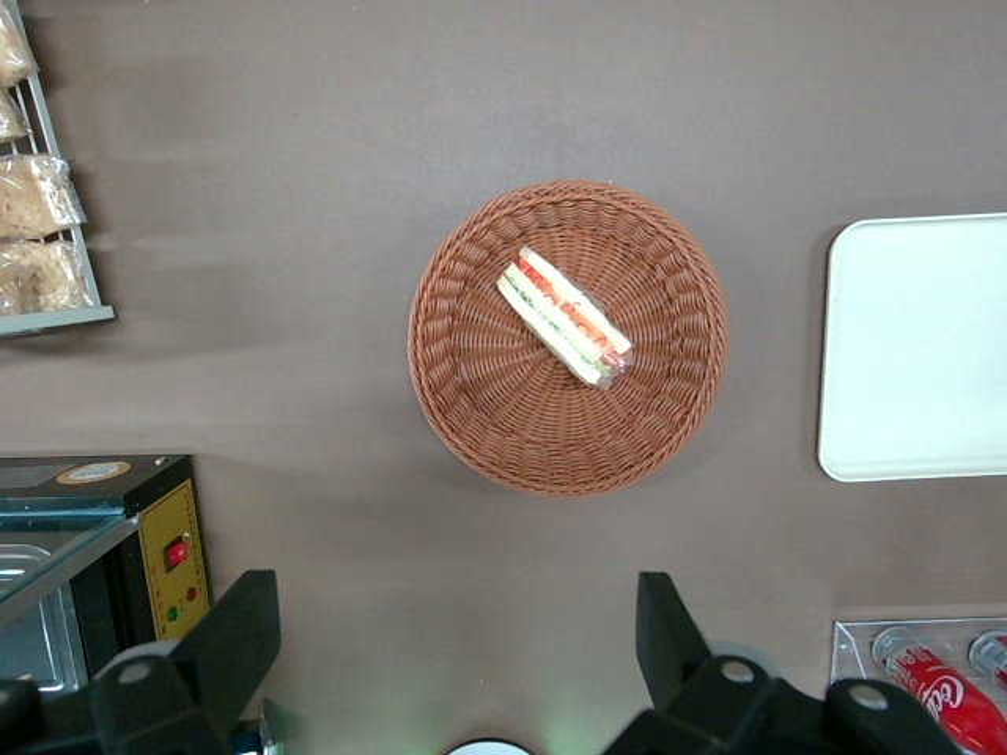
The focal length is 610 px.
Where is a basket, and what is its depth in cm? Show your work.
Pixel: (472, 425)
Edge pixels: (453, 453), (680, 226)
Apparent size = sqrt((680 - 453)**2 + (453 - 226)**2) = 321 px
Actual size ~ 29.2 cm
Distance from the camera = focal length * actual size / apparent size = 610 * 29.2 / 321 = 55.5 cm
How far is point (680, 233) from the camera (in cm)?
53.4
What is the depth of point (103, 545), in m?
0.499
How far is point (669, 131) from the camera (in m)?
0.571
